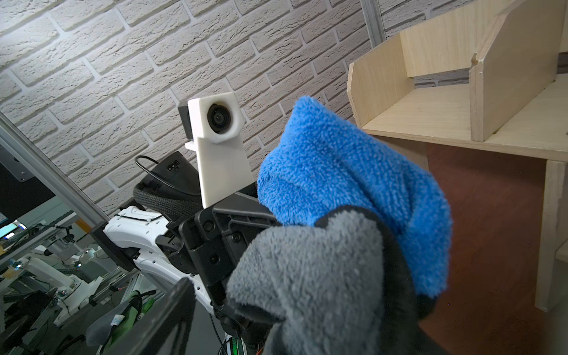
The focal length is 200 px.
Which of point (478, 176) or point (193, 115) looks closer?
point (193, 115)

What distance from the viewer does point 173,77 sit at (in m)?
0.54

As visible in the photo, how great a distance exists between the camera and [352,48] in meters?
0.68

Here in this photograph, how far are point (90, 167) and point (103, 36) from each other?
12.41 inches

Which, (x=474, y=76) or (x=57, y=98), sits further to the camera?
(x=57, y=98)

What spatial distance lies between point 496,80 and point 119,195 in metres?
0.82

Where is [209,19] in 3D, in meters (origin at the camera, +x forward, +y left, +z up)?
(0.530, 0.180, 0.392)

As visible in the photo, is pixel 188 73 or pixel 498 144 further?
pixel 188 73

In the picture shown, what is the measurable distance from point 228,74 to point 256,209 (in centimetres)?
56.4

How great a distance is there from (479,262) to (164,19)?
2.739ft

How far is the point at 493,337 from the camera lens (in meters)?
0.28

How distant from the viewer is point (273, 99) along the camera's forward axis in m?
0.65

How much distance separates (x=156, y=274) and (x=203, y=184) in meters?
0.27

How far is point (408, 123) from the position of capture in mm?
349

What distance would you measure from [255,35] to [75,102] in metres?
0.50

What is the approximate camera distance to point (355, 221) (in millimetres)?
66

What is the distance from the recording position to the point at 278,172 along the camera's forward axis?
9.6cm

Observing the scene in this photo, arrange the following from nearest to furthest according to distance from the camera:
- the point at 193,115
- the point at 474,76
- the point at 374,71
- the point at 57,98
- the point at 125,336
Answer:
the point at 125,336 < the point at 193,115 < the point at 474,76 < the point at 374,71 < the point at 57,98

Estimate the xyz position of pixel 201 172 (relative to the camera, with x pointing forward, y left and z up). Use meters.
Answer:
(0.153, 0.057, 0.004)

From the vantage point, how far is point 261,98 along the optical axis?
0.64m

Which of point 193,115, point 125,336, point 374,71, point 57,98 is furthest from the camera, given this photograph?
point 57,98

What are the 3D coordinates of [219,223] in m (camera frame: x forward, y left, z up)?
(0.153, 0.044, -0.033)

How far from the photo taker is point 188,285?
8.7cm
